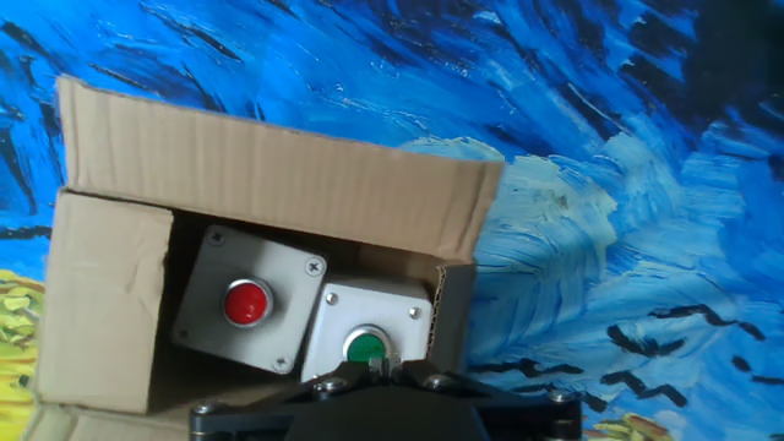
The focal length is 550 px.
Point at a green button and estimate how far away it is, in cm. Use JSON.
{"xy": [365, 348], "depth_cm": 33.4}
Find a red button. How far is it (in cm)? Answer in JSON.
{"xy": [246, 301], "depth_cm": 31.7}
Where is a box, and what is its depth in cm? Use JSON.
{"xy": [175, 167], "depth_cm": 25.8}
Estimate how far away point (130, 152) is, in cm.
25.5
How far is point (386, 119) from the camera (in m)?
0.42
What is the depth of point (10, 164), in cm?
40.5
